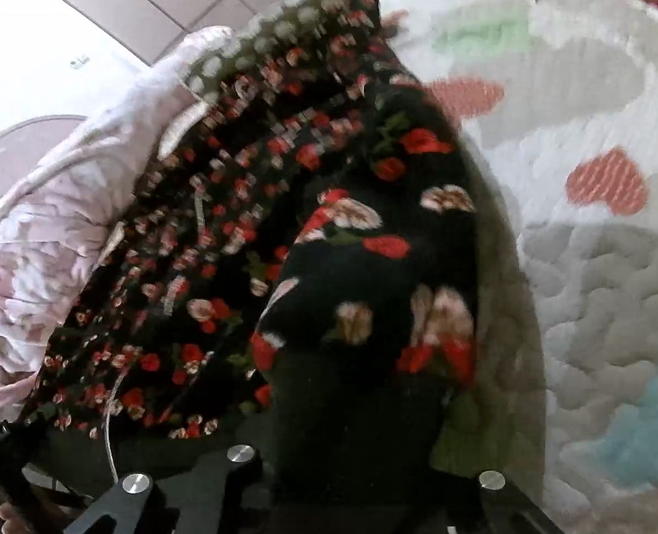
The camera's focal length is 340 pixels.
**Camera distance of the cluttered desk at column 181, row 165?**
No cluttered desk in view

